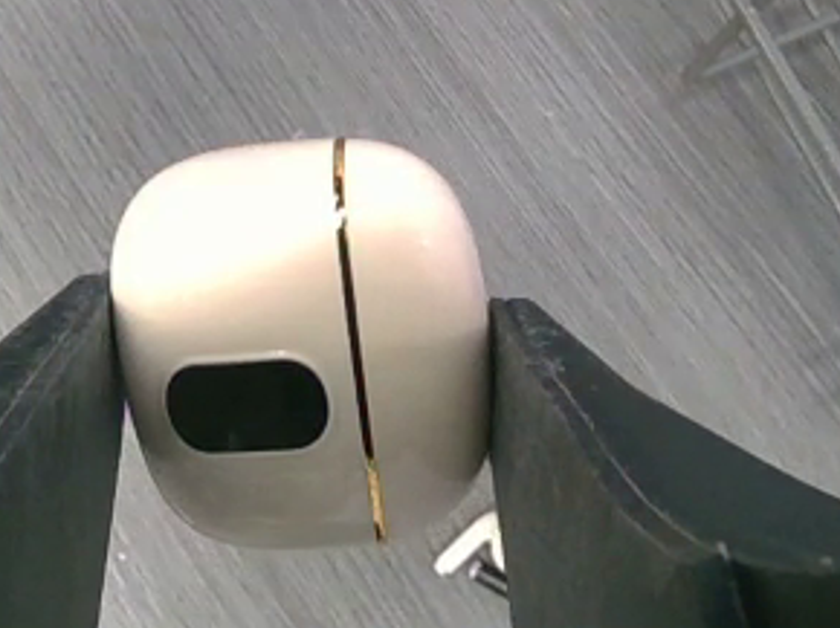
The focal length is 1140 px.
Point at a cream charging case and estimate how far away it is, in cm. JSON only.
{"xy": [299, 299], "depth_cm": 12.4}
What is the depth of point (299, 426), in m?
0.129
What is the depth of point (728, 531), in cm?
7.2
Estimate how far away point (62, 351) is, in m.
0.117
